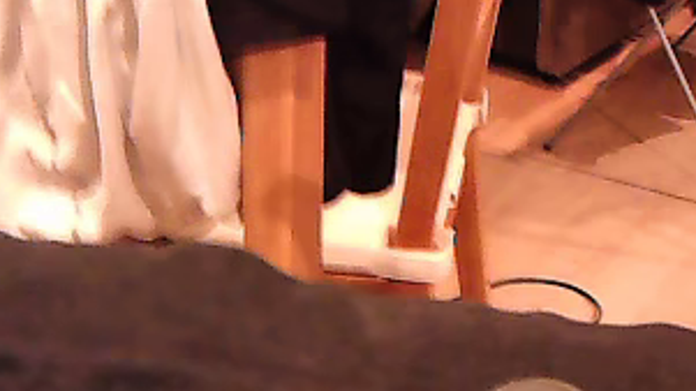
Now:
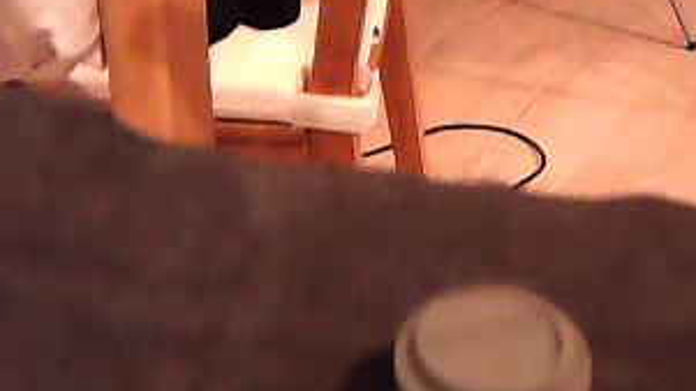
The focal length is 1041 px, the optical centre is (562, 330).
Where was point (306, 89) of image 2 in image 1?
[391, 245]
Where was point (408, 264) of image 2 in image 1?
[479, 369]
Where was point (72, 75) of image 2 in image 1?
[214, 231]
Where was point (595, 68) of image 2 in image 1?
[649, 230]
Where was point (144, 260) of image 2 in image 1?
[288, 361]
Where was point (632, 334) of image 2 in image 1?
out of view
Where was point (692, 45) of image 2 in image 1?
out of view
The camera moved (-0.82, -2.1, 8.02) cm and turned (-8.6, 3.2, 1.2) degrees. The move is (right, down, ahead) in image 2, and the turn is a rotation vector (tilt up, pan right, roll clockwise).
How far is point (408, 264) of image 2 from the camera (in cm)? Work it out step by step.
Same point in image 1: (479, 369)
Lens distortion: small
With the camera's turn undone = (479, 369) rotated by (8.6, -3.2, -1.2) degrees = (419, 214)
Disparity in y = 214 - 264 = -50 px
Pixels from centre = 214 - 330 = -116 px
Depth = (focal length * move down - pixels from centre * move ahead) / disparity = (1041 * (-2.1) - (-116) * 8.02) / (-50) = (-2186.1 - (-930.32)) / (-50) = -1255.78 / (-50) = 25.1 cm
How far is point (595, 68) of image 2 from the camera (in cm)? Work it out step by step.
Same point in image 1: (649, 230)
Lens distortion: small
With the camera's turn undone = (649, 230) rotated by (8.6, -3.2, -1.2) degrees = (588, 68)
Disparity in x = 588 - 595 = -7 px, too small to triangulate
Depth by eye ~ 173.8 cm
